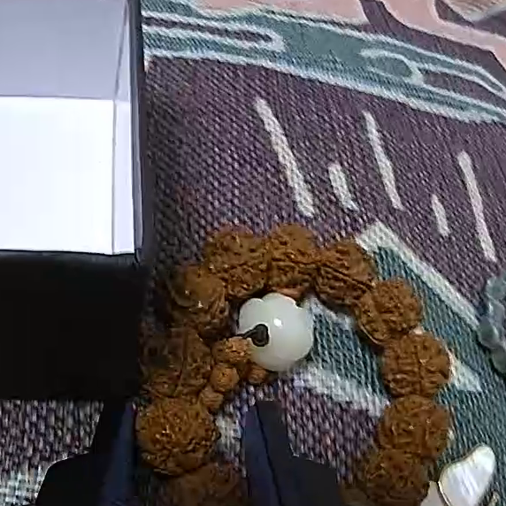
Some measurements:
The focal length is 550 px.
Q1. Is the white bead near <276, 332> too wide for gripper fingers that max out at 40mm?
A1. Nope

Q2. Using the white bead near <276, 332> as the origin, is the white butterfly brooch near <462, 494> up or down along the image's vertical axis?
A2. Down

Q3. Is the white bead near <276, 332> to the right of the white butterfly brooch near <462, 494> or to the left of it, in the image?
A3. Left

